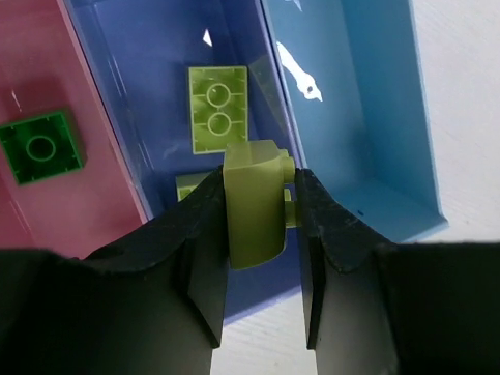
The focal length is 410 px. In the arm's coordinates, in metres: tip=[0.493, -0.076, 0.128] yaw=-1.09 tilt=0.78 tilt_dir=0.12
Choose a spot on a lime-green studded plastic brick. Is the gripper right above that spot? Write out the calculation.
Lime-green studded plastic brick: at (217, 89)
Where the gripper would land: (263, 176)
Gap right in the picture ≈ 0.000 m
Gap up in the picture ≈ 0.026 m
Picture right, in the arm's axes = (cos(yaw), sin(yaw)) = (cos(-1.09), sin(-1.09)) = (0.462, -0.887)
Picture up, in the arm's axes = (-sin(yaw), cos(yaw)) = (0.887, 0.462)
Move = gap right × picture right + gap up × picture up = 0.000 × (0.462, -0.887) + 0.026 × (0.887, 0.462) = (0.023, 0.012) m
Goal = tip + move = (0.493, -0.076) + (0.023, 0.012) = (0.516, -0.064) m
Distance to move = √(0.023² + 0.012²) = 0.026 m
Lined up (within 0.02 m)? 0.026 ≥ 0.02, so no
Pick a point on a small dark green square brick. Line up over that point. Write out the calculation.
Small dark green square brick: at (40, 147)
Where the gripper would land: (263, 176)
Gap right in the picture ≈ -0.090 m
Gap up in the picture ≈ 0.001 m
Picture right, in the arm's axes = (cos(yaw), sin(yaw)) = (cos(-1.09), sin(-1.09)) = (0.462, -0.887)
Picture up, in the arm's axes = (-sin(yaw), cos(yaw)) = (0.887, 0.462)
Move = gap right × picture right + gap up × picture up = -0.090 × (0.462, -0.887) + 0.001 × (0.887, 0.462) = (-0.041, 0.080) m
Goal = tip + move = (0.493, -0.076) + (-0.041, 0.080) = (0.452, 0.004) m
Distance to move = √((-0.041)² + 0.080²) = 0.090 m
Lined up already (within 0.02 m)? 0.090 ≥ 0.02, so no
